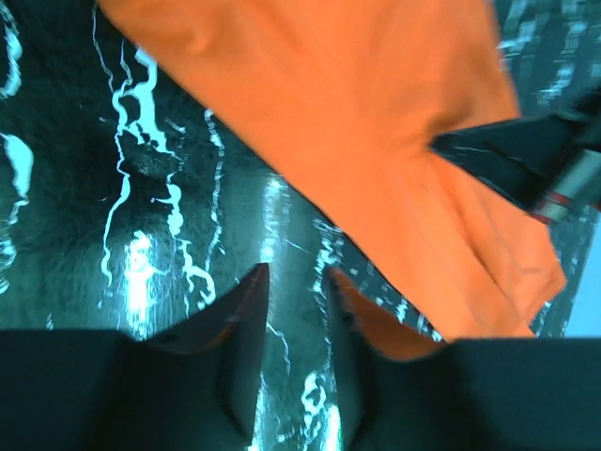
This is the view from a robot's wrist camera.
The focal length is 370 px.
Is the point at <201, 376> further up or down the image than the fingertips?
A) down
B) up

A)

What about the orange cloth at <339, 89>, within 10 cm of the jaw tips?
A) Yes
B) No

B)

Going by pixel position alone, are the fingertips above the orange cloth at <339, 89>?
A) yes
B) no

B)

